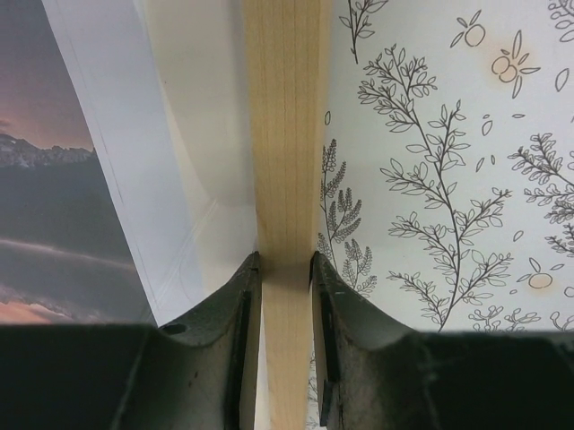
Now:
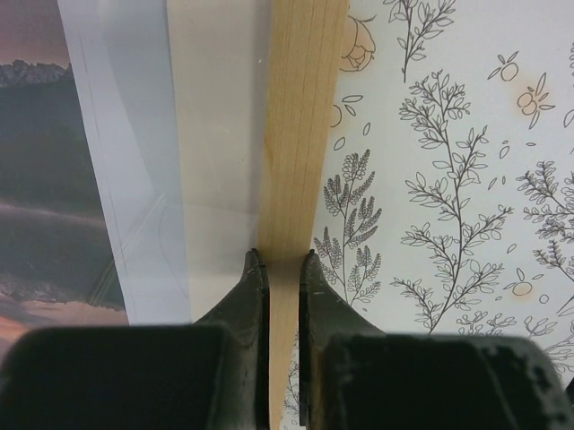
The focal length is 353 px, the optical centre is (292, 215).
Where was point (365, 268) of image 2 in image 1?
[357, 262]
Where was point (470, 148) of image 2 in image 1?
[445, 127]
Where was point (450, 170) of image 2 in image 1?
[428, 153]
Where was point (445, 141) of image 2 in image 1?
[415, 122]
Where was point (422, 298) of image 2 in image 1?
[425, 292]
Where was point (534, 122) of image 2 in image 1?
[517, 89]
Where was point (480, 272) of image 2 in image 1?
[485, 264]
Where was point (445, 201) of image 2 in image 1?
[428, 187]
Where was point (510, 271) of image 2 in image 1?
[522, 262]
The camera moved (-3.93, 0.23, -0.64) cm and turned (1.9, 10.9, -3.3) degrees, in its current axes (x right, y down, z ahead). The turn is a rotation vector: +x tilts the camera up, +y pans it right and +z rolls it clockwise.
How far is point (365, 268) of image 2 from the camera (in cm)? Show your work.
Same point in image 1: (357, 262)
Lens distortion: small
Corrected for the turn = (357, 262) rotated by (-1.9, -10.9, 3.3) degrees = (286, 275)
Shift in x = 286 - 365 = -79 px
Pixels from centre = 286 - 292 = -6 px
Depth = (focal length * move right - pixels from centre * move ahead) / shift = (353 * (-3.93) - (-6) * (-0.64)) / (-79) = (-1387.29 - 3.84) / (-79) = -1391.13 / (-79) = 17.6 cm
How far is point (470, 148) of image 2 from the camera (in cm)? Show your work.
Same point in image 1: (445, 127)
Lens distortion: small
Corrected for the turn = (445, 127) rotated by (-1.9, -10.9, 3.3) degrees = (374, 151)
Shift in x = 374 - 470 = -96 px
Pixels from centre = 374 - 292 = 82 px
Depth = (focal length * move right - pixels from centre * move ahead) / shift = (353 * (-3.93) - 82 * (-0.64)) / (-96) = (-1387.29 - (-52.48)) / (-96) = -1334.81 / (-96) = 13.9 cm
